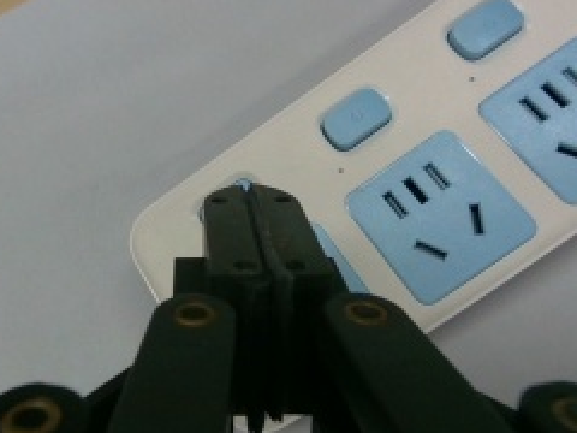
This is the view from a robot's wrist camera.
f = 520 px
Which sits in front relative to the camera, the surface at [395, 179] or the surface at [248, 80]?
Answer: The surface at [395, 179]
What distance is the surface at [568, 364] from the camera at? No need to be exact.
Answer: Around 16 centimetres
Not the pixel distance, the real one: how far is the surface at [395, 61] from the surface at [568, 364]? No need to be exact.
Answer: Around 10 centimetres
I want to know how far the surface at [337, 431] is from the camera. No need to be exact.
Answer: Around 7 centimetres
